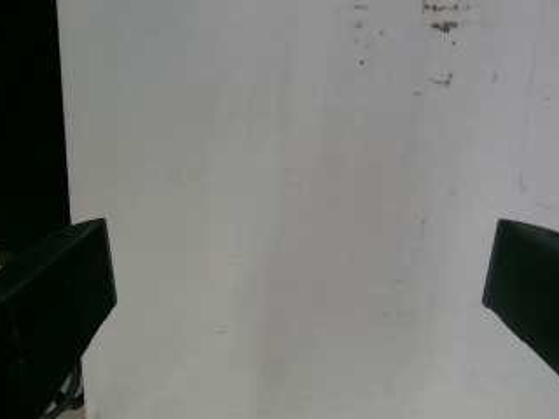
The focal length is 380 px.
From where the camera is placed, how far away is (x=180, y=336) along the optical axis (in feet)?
0.864

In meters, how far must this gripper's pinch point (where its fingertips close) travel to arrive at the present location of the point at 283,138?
0.142

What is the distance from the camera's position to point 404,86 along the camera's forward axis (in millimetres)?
245

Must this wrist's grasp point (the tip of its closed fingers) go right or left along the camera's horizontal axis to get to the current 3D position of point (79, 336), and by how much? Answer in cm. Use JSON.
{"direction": "left", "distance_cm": 4.6}

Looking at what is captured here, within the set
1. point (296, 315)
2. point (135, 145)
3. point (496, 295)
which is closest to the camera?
point (496, 295)

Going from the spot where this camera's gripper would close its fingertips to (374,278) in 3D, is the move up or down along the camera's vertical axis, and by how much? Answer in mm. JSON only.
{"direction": "down", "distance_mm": 40}

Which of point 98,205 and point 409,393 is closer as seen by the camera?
point 98,205

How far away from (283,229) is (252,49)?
0.116 meters

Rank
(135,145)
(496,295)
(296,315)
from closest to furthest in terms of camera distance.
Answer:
(496,295) → (135,145) → (296,315)

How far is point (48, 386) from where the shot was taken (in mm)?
67

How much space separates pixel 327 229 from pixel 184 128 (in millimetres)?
115

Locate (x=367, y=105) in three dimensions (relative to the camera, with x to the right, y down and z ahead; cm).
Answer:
(5.6, -6.6, 24.5)

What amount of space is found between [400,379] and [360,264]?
96mm

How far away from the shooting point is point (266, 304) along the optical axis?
0.867ft

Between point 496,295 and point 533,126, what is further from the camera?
point 533,126

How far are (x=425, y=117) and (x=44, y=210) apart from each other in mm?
313

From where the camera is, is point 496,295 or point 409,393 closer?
point 496,295

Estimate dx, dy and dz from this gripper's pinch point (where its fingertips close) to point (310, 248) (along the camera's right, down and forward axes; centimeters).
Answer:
(1.7, 1.8, 14.7)

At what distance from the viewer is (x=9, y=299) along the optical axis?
0.058 meters

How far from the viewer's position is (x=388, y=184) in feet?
0.838

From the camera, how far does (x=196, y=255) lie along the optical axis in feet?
0.832

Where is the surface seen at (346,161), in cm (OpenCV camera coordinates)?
(4.4, -3.1, 25.0)

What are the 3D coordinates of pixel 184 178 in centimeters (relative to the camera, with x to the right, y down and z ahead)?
(-6.2, -2.0, 24.4)

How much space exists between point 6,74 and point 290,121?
237 mm

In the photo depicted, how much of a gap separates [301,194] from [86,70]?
0.155m

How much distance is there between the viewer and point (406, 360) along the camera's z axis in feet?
0.921

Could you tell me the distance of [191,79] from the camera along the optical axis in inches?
9.16
